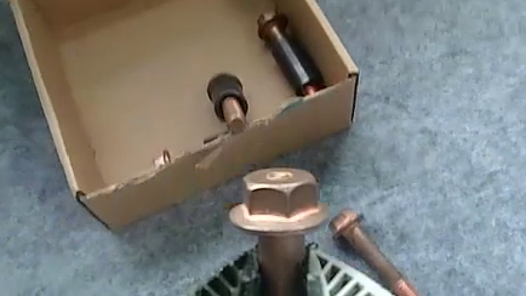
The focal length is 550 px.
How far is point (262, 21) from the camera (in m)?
0.34
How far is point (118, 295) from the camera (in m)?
0.29
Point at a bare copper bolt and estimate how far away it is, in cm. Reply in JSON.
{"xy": [344, 226], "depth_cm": 28.3}
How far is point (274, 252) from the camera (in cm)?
11.3
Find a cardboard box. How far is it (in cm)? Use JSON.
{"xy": [129, 20], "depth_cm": 36.1}
